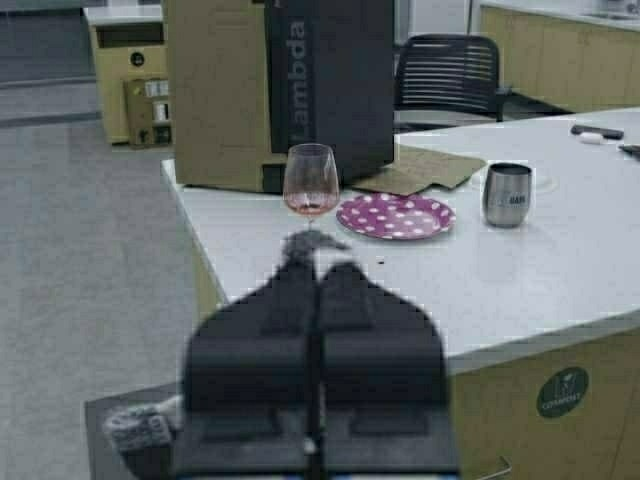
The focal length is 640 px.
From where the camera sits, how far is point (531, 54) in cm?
498.9

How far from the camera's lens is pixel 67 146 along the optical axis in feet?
13.729

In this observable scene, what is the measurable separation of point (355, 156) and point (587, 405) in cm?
61.8

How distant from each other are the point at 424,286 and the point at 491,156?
2.101 feet

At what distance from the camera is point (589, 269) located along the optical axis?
3.305ft

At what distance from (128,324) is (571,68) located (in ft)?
11.756

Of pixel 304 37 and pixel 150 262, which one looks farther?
pixel 150 262

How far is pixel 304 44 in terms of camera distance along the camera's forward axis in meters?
1.135

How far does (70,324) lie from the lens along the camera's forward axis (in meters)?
2.326

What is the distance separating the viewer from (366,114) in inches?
50.54

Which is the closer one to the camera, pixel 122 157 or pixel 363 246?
pixel 363 246

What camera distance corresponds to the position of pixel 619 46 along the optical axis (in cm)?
413.7

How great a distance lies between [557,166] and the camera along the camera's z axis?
1.446 metres

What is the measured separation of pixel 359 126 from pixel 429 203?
0.209m

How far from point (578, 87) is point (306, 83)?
382.1cm

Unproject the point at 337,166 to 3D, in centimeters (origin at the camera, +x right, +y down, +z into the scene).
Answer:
(-1.9, -11.1, 124.0)

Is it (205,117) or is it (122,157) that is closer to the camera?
(205,117)

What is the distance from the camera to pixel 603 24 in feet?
13.930

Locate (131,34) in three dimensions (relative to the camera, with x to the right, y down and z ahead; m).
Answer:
(-1.486, -1.311, 4.425)

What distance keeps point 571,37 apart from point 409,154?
359.0cm

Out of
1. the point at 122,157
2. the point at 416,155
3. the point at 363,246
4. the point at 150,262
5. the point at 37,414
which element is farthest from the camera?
the point at 122,157

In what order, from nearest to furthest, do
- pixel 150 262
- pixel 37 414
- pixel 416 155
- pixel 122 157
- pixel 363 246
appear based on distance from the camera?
1. pixel 363 246
2. pixel 416 155
3. pixel 37 414
4. pixel 150 262
5. pixel 122 157

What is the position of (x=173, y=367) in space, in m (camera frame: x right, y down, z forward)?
(-0.568, 0.469, 2.102)
